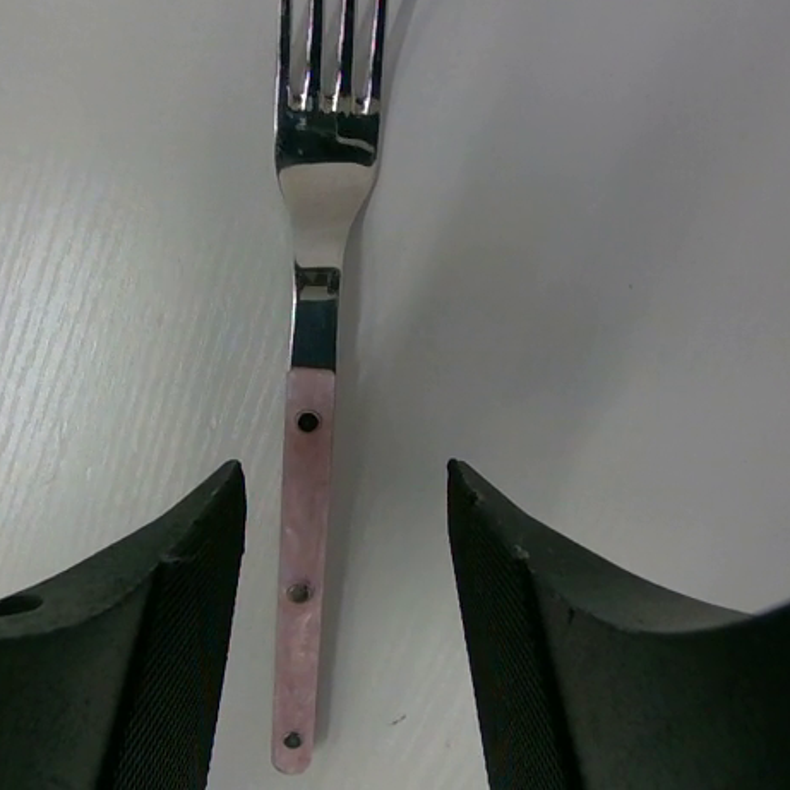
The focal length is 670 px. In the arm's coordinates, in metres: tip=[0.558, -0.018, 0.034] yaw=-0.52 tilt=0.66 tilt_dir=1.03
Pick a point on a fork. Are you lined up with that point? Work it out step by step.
Fork: pixel (316, 465)
Where the gripper would land if lowered straight down: (341, 448)
Gap right in the image ≈ -0.006 m
Gap up in the image ≈ -0.001 m
Image right, in the arm's axes = (cos(yaw), sin(yaw)) = (cos(-0.52), sin(-0.52)) = (0.868, -0.497)
Image up, in the arm's axes = (-sin(yaw), cos(yaw)) = (0.497, 0.868)
Move = gap right × image right + gap up × image up = -0.006 × (0.868, -0.497) + (-0.001) × (0.497, 0.868) = (-0.006, 0.002) m
Target = tip + move = (0.558, -0.018) + (-0.006, 0.002) = (0.552, -0.016) m
Length of the move = √((-0.006)² + 0.002²) = 0.006 m
Lined up (within 0.02 m)? 0.006 < 0.02, so yes
